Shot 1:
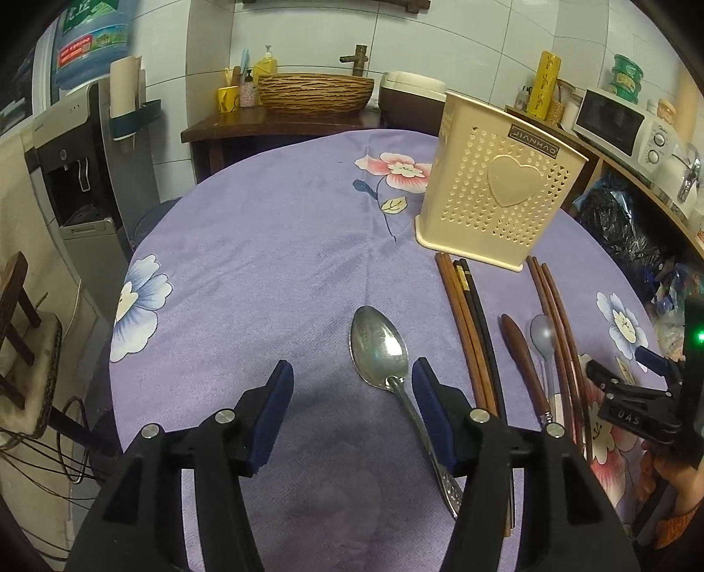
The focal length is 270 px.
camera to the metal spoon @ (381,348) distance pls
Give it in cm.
17.0
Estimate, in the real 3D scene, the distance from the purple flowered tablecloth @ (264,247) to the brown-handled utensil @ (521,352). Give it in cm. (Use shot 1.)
23.7
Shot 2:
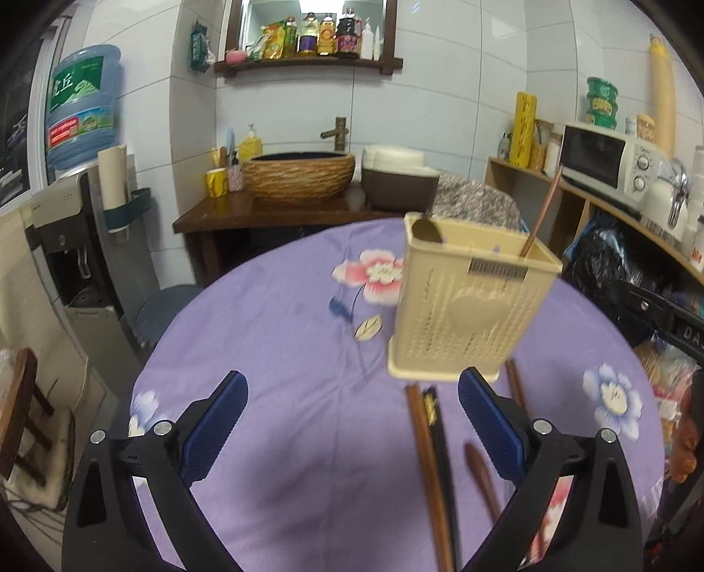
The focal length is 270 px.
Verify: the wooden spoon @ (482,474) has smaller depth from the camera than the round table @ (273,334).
yes
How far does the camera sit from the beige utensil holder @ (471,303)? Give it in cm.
21.1
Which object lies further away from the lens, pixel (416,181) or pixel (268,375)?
pixel (416,181)
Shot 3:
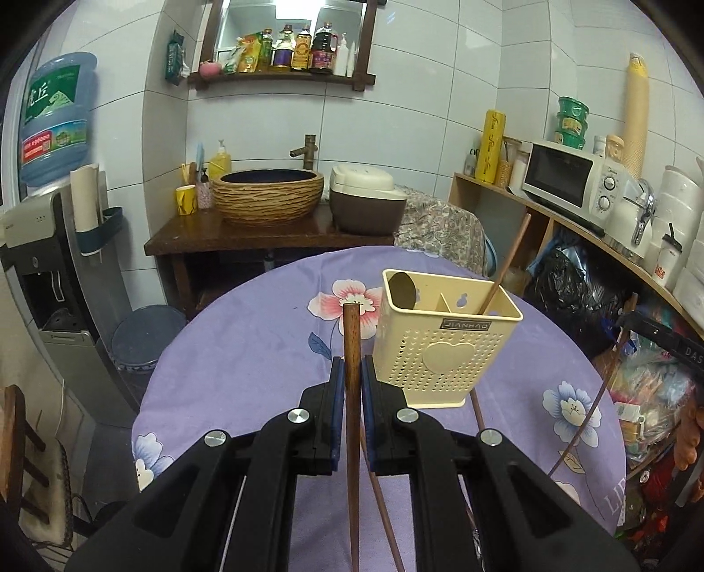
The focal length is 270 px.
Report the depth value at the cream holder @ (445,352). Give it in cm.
25.2
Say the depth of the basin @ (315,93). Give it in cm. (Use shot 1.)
58.6
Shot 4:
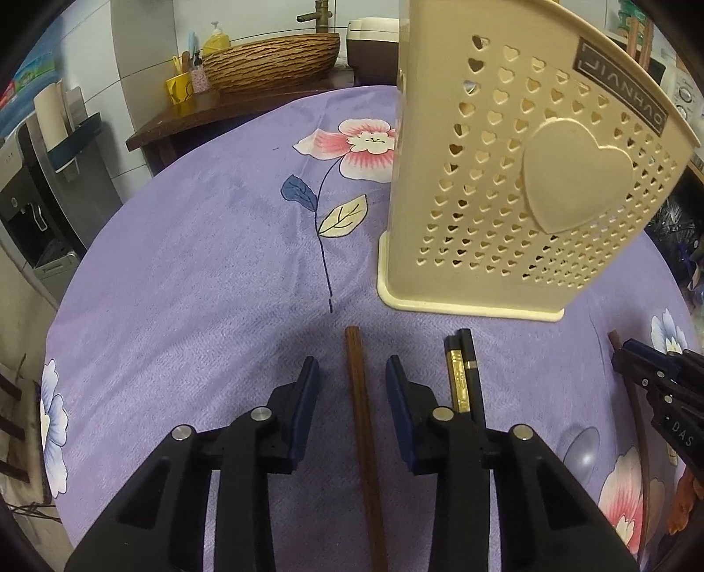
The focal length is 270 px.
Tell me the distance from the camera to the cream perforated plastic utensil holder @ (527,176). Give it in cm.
7.0
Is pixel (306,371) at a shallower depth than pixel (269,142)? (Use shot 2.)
yes
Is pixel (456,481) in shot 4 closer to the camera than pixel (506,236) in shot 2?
yes
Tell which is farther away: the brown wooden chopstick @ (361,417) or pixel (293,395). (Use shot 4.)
brown wooden chopstick @ (361,417)
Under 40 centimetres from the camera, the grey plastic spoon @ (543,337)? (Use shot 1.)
yes
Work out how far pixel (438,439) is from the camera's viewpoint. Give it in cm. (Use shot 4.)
6.6
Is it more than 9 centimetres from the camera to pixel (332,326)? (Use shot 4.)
yes
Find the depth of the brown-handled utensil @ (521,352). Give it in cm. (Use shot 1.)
18.0
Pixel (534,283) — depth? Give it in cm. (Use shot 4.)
11.9
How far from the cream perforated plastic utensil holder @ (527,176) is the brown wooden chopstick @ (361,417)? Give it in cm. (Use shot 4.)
11.8
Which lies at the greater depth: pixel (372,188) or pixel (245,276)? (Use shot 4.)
pixel (372,188)
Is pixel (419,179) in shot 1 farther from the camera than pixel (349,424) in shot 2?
yes
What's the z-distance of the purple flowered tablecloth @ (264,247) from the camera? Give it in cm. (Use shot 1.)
23.4
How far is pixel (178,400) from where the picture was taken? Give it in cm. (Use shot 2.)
22.4
